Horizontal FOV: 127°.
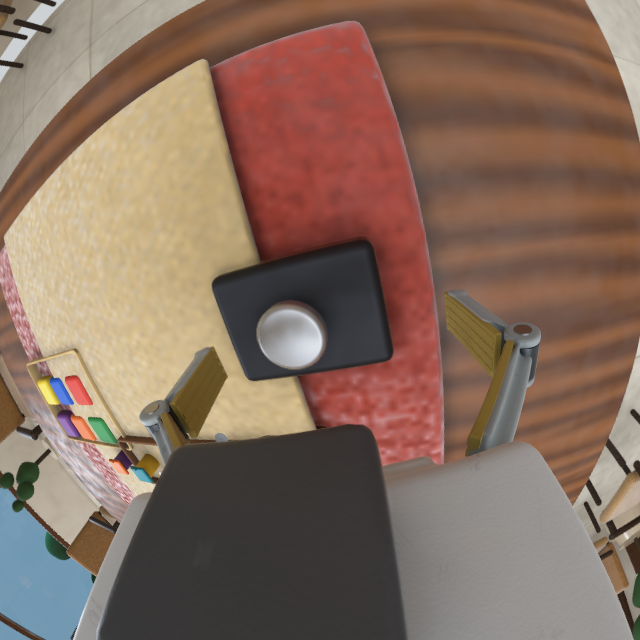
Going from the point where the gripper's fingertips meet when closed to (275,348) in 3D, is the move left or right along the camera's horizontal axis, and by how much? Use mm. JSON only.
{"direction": "left", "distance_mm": 33}

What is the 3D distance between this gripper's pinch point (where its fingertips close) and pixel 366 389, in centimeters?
9.0

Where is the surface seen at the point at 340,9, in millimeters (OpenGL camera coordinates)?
(17, 261, -141)

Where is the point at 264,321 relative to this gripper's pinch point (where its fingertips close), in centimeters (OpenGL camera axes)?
(-3.9, 1.0, 0.3)

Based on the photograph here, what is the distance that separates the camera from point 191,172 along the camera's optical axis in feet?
0.582

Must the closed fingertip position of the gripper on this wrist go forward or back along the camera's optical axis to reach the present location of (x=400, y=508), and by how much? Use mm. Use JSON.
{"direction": "back", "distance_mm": 132}

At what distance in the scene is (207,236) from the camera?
194mm

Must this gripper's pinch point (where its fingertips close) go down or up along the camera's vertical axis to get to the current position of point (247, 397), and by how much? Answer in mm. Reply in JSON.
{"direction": "down", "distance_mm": 58}

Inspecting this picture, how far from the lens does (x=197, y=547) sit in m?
0.022

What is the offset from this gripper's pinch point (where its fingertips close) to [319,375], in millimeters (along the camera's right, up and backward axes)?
(-6, -36, -69)

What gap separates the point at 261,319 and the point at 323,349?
41 millimetres

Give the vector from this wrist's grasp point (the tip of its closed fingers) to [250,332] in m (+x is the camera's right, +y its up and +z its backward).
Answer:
(-0.056, 0.001, -0.034)

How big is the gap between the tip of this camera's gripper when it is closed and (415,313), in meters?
0.077

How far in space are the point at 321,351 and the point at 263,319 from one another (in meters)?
0.040

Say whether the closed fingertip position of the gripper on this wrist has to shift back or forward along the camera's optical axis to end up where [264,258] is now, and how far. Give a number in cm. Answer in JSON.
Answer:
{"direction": "forward", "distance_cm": 3.7}

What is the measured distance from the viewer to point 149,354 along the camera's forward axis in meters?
0.245

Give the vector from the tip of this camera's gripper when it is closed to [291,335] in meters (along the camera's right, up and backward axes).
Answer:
(-0.023, 0.001, 0.002)

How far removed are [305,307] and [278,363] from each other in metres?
0.041

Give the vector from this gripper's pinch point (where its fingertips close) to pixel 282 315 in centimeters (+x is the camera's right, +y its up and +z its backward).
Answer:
(-2.7, 1.3, 0.6)

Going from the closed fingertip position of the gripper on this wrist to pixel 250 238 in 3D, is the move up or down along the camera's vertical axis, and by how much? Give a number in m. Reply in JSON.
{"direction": "up", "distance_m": 0.068}
